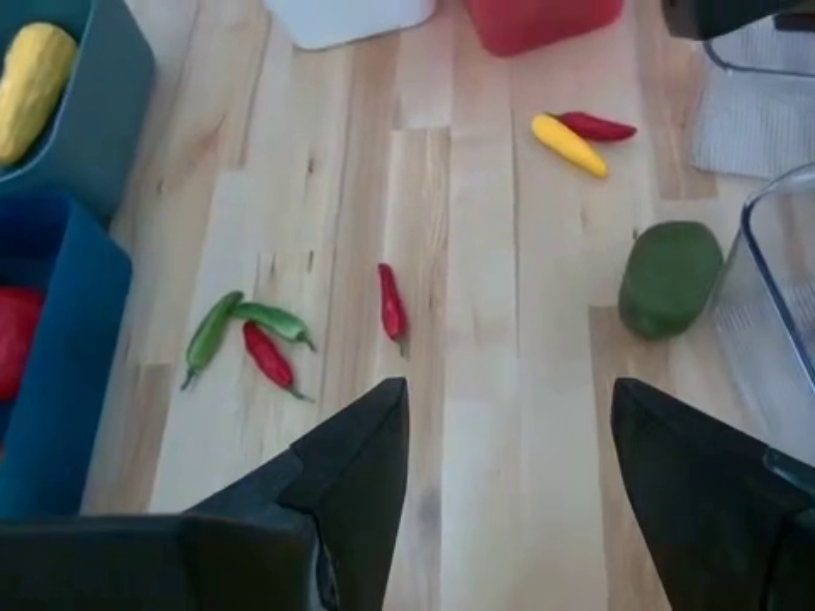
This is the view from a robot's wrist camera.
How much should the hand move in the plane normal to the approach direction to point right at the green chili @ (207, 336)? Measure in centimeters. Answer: It's 17.4 cm left and 8.0 cm down.
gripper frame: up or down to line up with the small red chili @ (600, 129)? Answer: It's up in the gripper's frame.
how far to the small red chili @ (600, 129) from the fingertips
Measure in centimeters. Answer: I'd put it at 31.4 cm.
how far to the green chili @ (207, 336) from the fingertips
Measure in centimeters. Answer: I'd put it at 29.8 cm.
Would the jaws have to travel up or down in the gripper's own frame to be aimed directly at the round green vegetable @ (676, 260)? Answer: Go down.
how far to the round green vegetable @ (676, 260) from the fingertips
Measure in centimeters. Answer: I'd put it at 22.3 cm.
